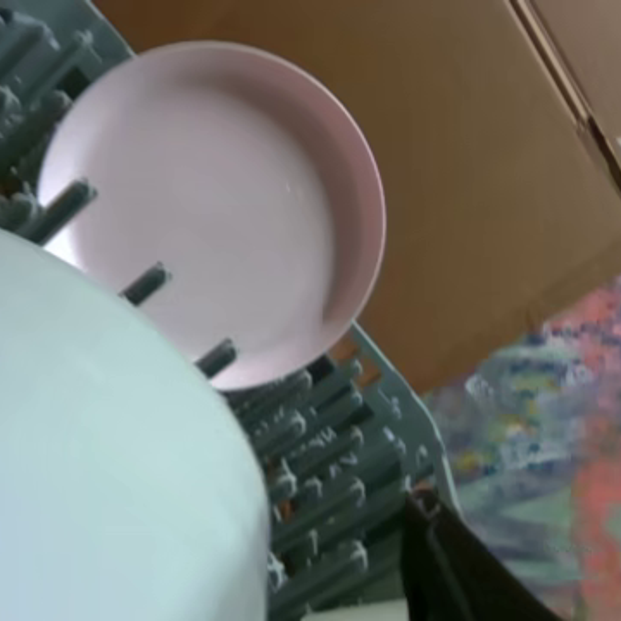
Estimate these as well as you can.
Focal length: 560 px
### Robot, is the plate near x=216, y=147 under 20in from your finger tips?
Yes.

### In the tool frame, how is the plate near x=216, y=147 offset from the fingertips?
2.2in left, 0.8in up, 9.0in forward.

